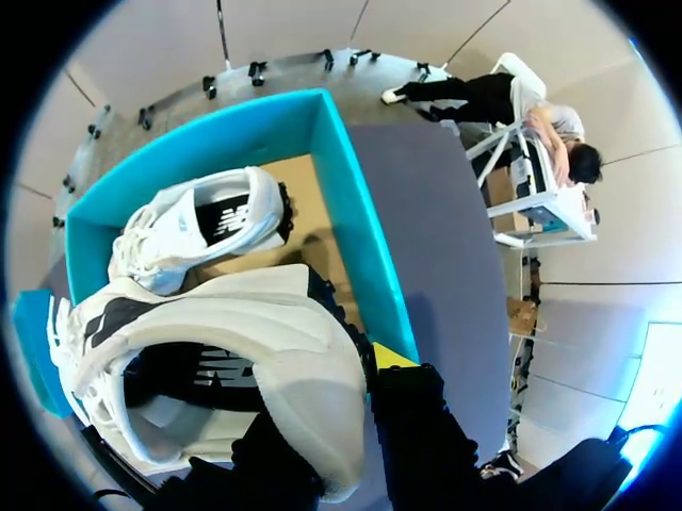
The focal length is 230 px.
Q: The surface at (242, 166) is less than 60 centimetres from camera, true? Return a boolean.
A: True
Q: The surface at (480, 141): less than 290 centimetres from camera? Return a boolean.
A: True
Q: What's the depth to the surface at (182, 281)? No need to be exact.
A: 25 centimetres.
Q: Distance, the surface at (351, 287) to the surface at (480, 141)? No need to be exact.
A: 183 centimetres.
Q: is the surface at (473, 290) behind the surface at (404, 116) depth-wise
Return a boolean.
A: False
Q: What depth would a depth sensor at the camera report for the surface at (400, 211)? No need to be exact.
A: 34 centimetres.
Q: Has the surface at (351, 287) got more than 42 centimetres of space between it and the camera? Return a boolean.
A: False
